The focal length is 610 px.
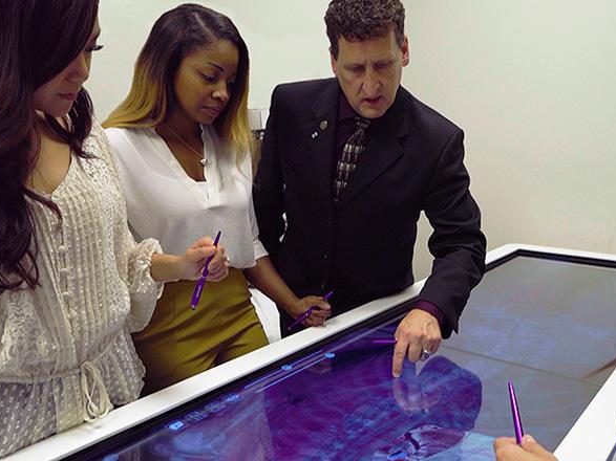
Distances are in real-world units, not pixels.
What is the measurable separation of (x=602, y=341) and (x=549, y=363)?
0.26 m

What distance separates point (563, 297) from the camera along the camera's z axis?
1.93m

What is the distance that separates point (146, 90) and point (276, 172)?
43 cm

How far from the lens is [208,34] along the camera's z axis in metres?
1.44

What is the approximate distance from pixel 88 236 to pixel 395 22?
0.86 meters

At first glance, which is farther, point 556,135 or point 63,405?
point 556,135

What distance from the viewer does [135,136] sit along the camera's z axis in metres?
1.47

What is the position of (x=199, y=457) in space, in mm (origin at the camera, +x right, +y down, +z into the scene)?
(-175, 370, 1001)

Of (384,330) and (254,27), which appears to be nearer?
(384,330)

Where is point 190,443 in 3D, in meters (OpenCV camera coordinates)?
(-0.20, 0.36, 1.03)

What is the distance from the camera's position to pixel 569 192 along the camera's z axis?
9.34 ft

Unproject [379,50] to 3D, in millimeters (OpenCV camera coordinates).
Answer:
(171, -430, 1448)

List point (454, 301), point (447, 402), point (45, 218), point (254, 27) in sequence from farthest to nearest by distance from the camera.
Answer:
point (254, 27) > point (454, 301) > point (447, 402) > point (45, 218)

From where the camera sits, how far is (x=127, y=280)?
4.12ft

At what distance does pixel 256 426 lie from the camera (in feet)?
3.61

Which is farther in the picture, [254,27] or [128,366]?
[254,27]

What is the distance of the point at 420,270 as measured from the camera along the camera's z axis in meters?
3.42

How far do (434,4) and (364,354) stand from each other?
2255mm

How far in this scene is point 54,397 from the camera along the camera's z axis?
106 centimetres

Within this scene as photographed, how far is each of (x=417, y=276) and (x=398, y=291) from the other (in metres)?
1.77

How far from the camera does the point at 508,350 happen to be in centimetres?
148

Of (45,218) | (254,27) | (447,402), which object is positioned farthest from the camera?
(254,27)

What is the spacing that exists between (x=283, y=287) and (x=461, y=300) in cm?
50
